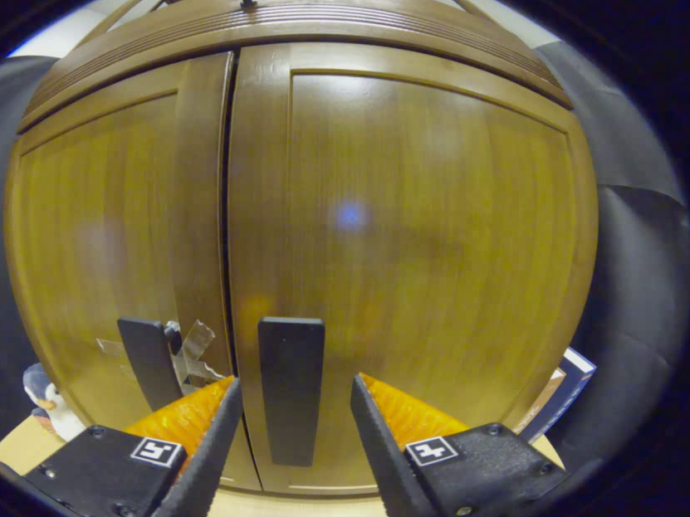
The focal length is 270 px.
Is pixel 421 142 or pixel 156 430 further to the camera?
pixel 421 142

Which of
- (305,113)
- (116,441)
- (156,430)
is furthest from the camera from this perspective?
(305,113)

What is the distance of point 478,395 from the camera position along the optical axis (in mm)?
170

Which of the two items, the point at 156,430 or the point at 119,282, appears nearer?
the point at 156,430

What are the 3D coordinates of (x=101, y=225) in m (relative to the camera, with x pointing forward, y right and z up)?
(0.117, -0.154, 0.029)

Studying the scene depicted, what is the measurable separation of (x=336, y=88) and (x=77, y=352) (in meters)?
0.310

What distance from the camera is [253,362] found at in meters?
0.141

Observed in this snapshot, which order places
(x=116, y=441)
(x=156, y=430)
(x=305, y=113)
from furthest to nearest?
(x=305, y=113) → (x=156, y=430) → (x=116, y=441)

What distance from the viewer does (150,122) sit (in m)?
0.108

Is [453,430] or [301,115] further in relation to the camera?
[301,115]

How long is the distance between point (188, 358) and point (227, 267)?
0.248ft

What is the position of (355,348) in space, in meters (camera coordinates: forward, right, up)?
(0.147, 0.008, -0.059)

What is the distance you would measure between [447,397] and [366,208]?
16.4cm

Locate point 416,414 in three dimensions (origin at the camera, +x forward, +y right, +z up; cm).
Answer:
(9.6, 3.6, -7.6)

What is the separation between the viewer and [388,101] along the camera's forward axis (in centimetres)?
12.1

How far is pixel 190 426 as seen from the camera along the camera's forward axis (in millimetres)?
73

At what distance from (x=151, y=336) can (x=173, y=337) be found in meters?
0.028

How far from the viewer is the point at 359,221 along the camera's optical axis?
133 millimetres

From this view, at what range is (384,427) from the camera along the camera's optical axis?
0.283 feet

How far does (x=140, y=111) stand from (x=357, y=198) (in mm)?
151

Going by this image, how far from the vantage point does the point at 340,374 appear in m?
0.151

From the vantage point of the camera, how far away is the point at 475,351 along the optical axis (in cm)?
15.5

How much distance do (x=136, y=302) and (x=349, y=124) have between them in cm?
17.6
